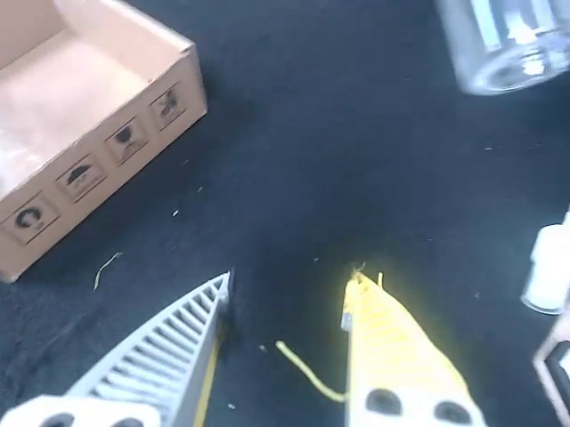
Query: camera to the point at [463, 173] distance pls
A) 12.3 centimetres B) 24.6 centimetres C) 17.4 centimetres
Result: B
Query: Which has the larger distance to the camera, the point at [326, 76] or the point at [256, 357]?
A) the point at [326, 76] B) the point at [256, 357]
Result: A
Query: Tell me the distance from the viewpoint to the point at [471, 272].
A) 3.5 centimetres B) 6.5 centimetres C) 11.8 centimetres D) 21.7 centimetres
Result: D
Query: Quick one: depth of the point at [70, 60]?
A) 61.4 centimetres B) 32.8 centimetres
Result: B
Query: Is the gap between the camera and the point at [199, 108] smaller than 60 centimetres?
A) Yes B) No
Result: A
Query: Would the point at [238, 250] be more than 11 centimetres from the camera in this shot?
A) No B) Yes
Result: B
